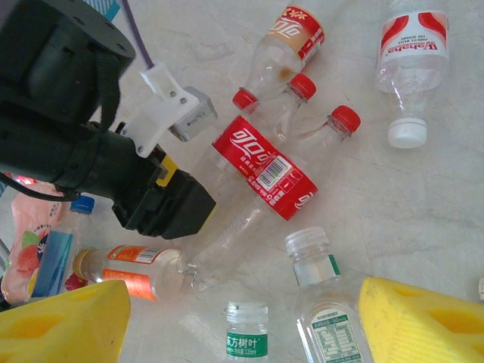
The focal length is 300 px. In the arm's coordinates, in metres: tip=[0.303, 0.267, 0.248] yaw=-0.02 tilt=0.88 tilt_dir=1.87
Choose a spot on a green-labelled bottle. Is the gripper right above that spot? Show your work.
Green-labelled bottle: pixel (246, 340)
Spot straight below the gripper: (322, 294)
Error right in the picture ≈ -0.072 m
Error up in the picture ≈ -0.038 m
Picture right, in the arm's axes = (cos(yaw), sin(yaw)) = (cos(-0.02), sin(-0.02)) = (1.000, -0.020)
Picture up, in the arm's axes = (-sin(yaw), cos(yaw)) = (0.020, 1.000)
Move = error right · picture right + error up · picture up = -0.072 · (1.000, -0.020) + (-0.038) · (0.020, 1.000) = (-0.073, -0.037) m
Goal = tip + move = (0.303, 0.267) + (-0.073, -0.037) = (0.230, 0.230) m
Length of the move = √((-0.073)² + (-0.037)²) = 0.082 m
Lined up (within 0.02 m)? 0.082 ≥ 0.02, so no
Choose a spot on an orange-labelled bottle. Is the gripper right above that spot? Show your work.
Orange-labelled bottle: pixel (128, 274)
Spot straight below the gripper: (322, 294)
Error right in the picture ≈ -0.202 m
Error up in the picture ≈ 0.024 m
Picture right, in the arm's axes = (cos(yaw), sin(yaw)) = (cos(-0.02), sin(-0.02)) = (1.000, -0.020)
Picture up, in the arm's axes = (-sin(yaw), cos(yaw)) = (0.020, 1.000)
Move = error right · picture right + error up · picture up = -0.202 · (1.000, -0.020) + 0.024 · (0.020, 1.000) = (-0.202, 0.028) m
Goal = tip + move = (0.303, 0.267) + (-0.202, 0.028) = (0.101, 0.295) m
Length of the move = √((-0.202)² + 0.028²) = 0.204 m
Lined up (within 0.02 m)? 0.204 ≥ 0.02, so no
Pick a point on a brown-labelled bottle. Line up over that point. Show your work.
Brown-labelled bottle: pixel (291, 34)
Spot straight below the gripper: (322, 294)
Error right in the picture ≈ 0.000 m
Error up in the picture ≈ 0.274 m
Picture right, in the arm's axes = (cos(yaw), sin(yaw)) = (cos(-0.02), sin(-0.02)) = (1.000, -0.020)
Picture up, in the arm's axes = (-sin(yaw), cos(yaw)) = (0.020, 1.000)
Move = error right · picture right + error up · picture up = 0.000 · (1.000, -0.020) + 0.274 · (0.020, 1.000) = (0.005, 0.274) m
Goal = tip + move = (0.303, 0.267) + (0.005, 0.274) = (0.308, 0.541) m
Length of the move = √(0.005² + 0.274²) = 0.274 m
Lined up to begin with (within 0.02 m)? 0.274 ≥ 0.02, so no
